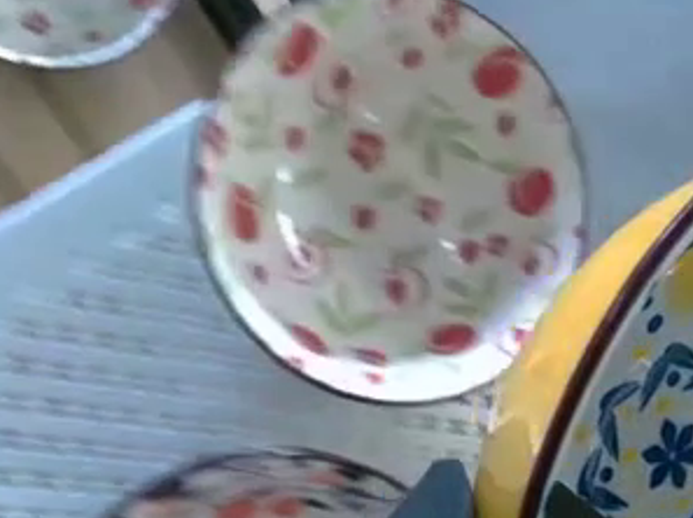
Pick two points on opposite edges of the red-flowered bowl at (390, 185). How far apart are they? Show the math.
Physical span ~ 12.1 cm
Edge pixels: (276, 356), (495, 23)
Span in pixels = sqrt((495 - 276)**2 + (356 - 23)**2) = 399 px
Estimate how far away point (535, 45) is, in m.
1.466
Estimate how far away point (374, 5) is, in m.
0.220
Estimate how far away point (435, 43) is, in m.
0.234
